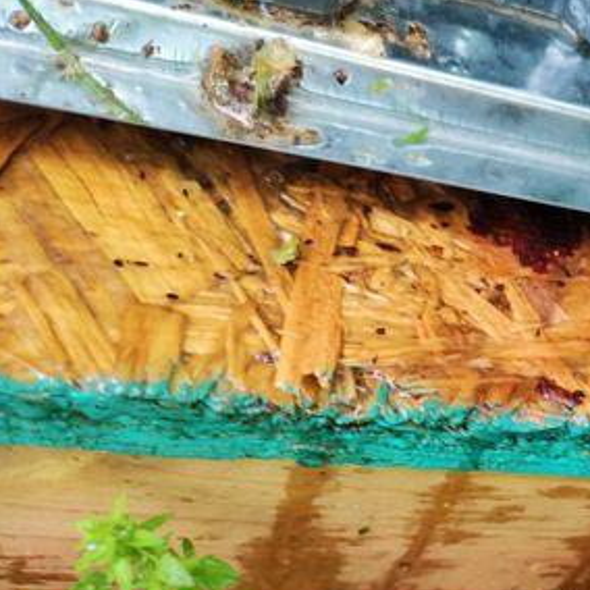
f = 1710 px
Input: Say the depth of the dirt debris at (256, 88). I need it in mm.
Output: 441 millimetres
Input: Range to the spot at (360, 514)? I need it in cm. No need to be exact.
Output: 49 centimetres
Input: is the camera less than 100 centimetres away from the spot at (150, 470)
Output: Yes
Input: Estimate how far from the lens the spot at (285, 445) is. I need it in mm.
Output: 446 millimetres
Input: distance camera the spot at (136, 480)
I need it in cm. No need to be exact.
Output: 46 centimetres
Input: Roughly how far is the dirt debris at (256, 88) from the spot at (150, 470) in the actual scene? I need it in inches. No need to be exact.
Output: 4 inches
